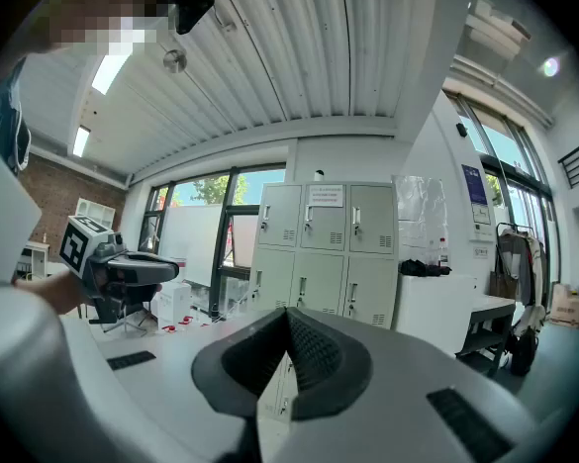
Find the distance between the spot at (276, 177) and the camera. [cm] I'd say 199.9 centimeters.
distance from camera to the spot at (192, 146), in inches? Maybe 81.2 inches.
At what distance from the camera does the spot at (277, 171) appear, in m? Its depth is about 2.014 meters.
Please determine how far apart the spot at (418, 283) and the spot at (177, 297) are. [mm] Straight line: 2160 millimeters.
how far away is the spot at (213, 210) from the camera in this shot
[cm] Looks like 213.5 centimeters.
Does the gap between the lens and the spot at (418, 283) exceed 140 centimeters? No
